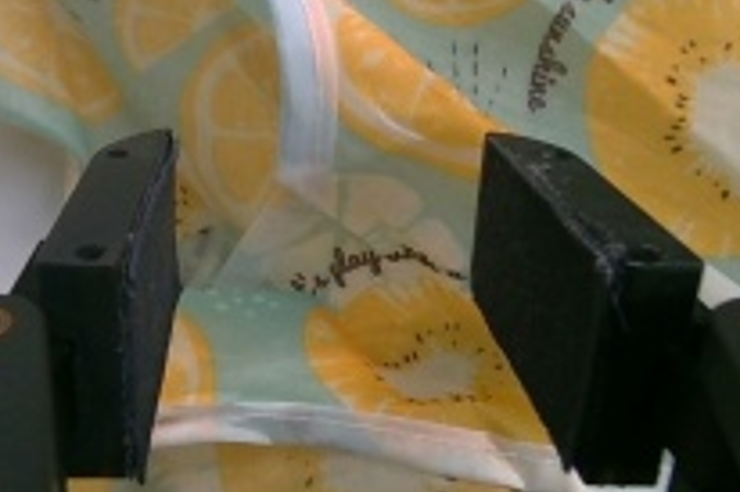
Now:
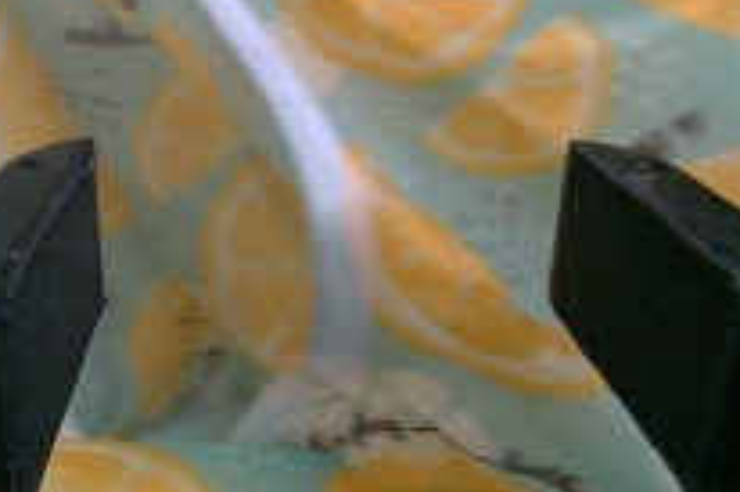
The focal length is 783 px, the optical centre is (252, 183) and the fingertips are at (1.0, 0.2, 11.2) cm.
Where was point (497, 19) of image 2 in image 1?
out of view
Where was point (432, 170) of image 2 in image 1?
[399, 27]
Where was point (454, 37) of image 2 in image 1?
out of view
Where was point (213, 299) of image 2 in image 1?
[196, 163]
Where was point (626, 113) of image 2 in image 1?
out of view
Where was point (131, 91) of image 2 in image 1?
out of view
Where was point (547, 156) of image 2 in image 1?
[504, 0]
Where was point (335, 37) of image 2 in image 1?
out of view
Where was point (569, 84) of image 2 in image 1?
out of view
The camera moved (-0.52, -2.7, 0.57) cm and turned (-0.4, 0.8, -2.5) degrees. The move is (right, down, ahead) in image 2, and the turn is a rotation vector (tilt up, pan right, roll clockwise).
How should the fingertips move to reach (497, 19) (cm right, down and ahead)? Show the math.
Same point in image 1: out of view, so can't triangulate
Depth: about 13.6 cm
Right of the camera = (x - centre x) * depth / focal length = (497 - 252) * 13.6 / 783 = 4.3 cm
Down from the camera = (y - centre y) * depth / focal length = (19 - 183) * 13.6 / 783 = -2.8 cm
From the fingertips = (right, down, depth) - fingertips = (4.3, -2.8, 13.6) - (1.0, 0.2, 11.2) = (3.3, -3.0, 2.4) cm
Between the fingers? no
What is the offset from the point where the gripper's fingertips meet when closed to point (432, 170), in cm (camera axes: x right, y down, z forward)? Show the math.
Same point in image 1: (399, 27)
Lens distortion: small
Corrected for the turn = (399, 27) rotated by (0.4, -0.8, 2.5) degrees = (395, 28)
Parallax in y = 28 - 170 = -142 px
Pixels from centre = 28 - 183 = -155 px
Depth = (focal length * move down - pixels from centre * move ahead) / parallax = (783 * (-2.7) - (-155) * 0.57) / (-142) = (-2114.1 - (-88.35)) / (-142) = -2025.75 / (-142) = 14.3 cm
Right of the camera = (x - centre x) * depth / focal length = (432 - 252) * 14.3 / 783 = 3.3 cm
Down from the camera = (y - centre y) * depth / focal length = (170 - 183) * 14.3 / 783 = -0.2 cm
From the fingertips = (right, down, depth) - fingertips = (3.3, -0.2, 14.3) - (1.0, 0.2, 11.2) = (2.3, -0.4, 3.1) cm
Between the fingers? no
